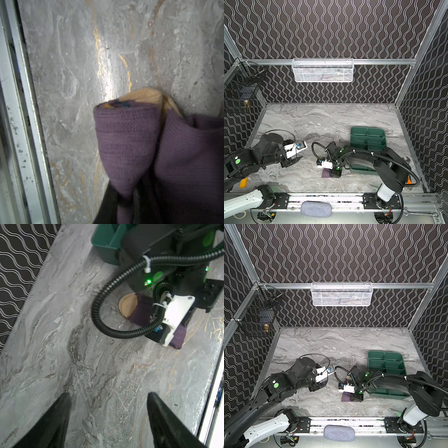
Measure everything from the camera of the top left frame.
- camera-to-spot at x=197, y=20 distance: 8 centimeters
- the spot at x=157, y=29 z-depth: 9 centimeters
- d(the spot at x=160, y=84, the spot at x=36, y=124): 13 centimeters
